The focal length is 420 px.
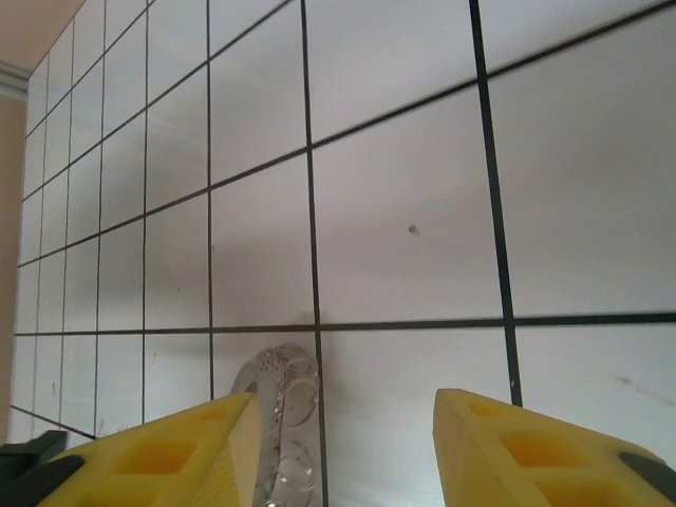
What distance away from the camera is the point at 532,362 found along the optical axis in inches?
6.01

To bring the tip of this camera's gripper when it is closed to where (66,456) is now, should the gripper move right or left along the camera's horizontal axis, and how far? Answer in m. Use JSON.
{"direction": "left", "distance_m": 0.044}

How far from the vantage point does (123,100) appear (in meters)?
0.41

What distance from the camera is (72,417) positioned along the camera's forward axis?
17.29 inches

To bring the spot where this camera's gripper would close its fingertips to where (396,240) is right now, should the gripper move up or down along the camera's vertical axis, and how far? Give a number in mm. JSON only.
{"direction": "up", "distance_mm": 43}

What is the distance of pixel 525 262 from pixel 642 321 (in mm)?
41

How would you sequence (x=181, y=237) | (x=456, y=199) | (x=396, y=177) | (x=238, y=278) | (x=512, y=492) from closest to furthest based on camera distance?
1. (x=512, y=492)
2. (x=456, y=199)
3. (x=396, y=177)
4. (x=238, y=278)
5. (x=181, y=237)

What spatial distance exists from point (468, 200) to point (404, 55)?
81 mm

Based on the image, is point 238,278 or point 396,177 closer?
point 396,177

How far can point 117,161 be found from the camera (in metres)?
0.41

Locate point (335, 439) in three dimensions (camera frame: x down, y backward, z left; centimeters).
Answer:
(9.2, -21.0, 0.1)

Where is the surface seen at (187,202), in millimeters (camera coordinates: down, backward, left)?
(-42, -318, 115)

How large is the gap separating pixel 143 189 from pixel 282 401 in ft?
0.84

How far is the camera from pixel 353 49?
0.722 feet

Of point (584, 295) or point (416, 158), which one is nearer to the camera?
point (584, 295)

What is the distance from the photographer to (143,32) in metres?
0.39

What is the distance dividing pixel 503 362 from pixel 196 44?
0.32 m

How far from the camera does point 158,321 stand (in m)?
0.33

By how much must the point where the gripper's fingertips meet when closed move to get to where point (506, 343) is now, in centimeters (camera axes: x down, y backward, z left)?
(-0.1, -6.7, -6.3)

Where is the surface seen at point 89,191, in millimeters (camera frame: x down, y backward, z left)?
(-72, -453, 272)

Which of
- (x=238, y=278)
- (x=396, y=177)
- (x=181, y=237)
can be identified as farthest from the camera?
(x=181, y=237)

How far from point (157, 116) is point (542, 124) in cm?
31.8

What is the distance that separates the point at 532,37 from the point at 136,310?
13.60 inches

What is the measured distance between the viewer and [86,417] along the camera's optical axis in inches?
16.39

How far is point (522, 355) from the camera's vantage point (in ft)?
0.51

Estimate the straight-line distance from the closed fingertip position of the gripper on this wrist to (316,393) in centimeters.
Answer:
13.2
